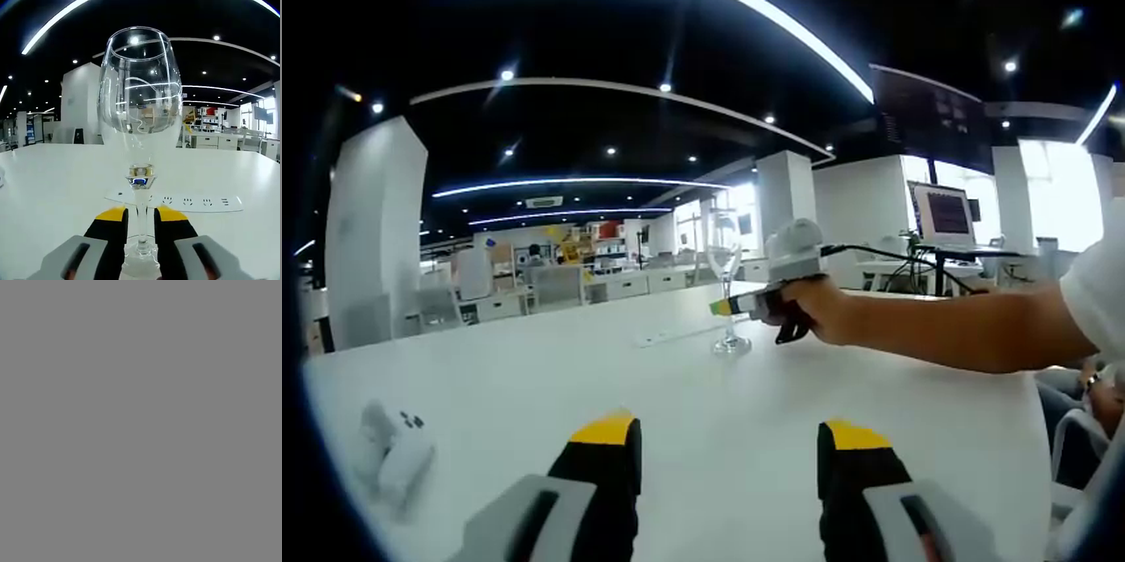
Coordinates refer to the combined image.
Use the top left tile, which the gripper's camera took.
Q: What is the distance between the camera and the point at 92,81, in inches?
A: 94.4 inches
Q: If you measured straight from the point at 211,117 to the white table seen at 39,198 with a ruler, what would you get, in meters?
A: 5.877 meters
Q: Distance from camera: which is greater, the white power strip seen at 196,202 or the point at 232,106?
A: the point at 232,106
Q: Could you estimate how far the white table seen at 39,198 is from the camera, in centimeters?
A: 21.2 centimeters
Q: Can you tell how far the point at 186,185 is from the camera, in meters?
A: 0.299 meters
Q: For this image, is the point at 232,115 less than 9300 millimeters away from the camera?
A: yep
